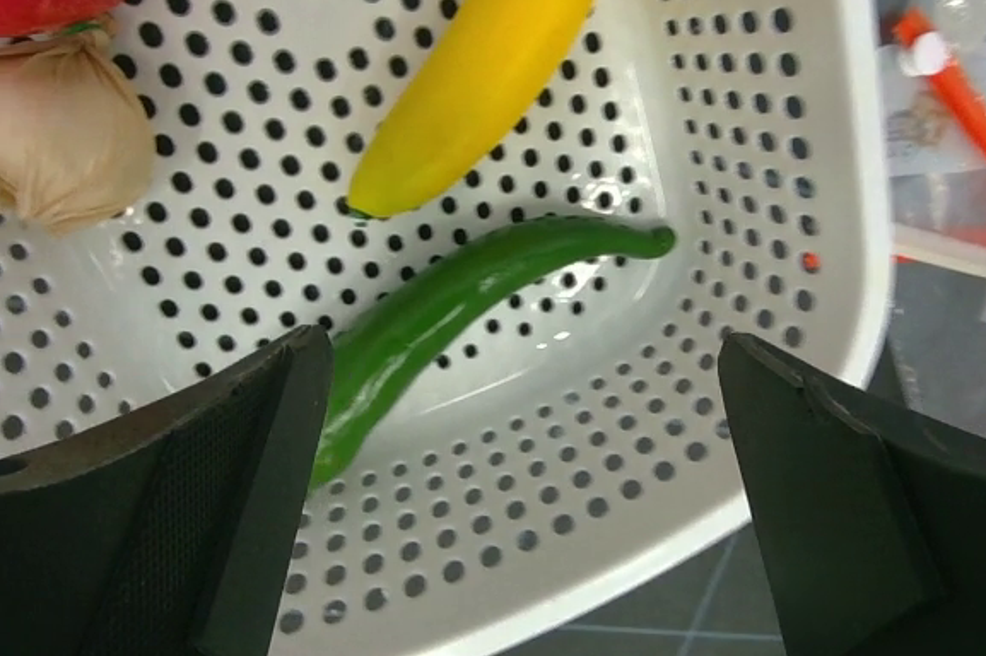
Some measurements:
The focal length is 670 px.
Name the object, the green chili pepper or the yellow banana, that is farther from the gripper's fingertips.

yellow banana

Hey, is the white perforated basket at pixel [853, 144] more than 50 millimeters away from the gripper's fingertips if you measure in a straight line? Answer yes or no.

yes

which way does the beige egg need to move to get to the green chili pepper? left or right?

right

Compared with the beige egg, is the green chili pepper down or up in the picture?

down

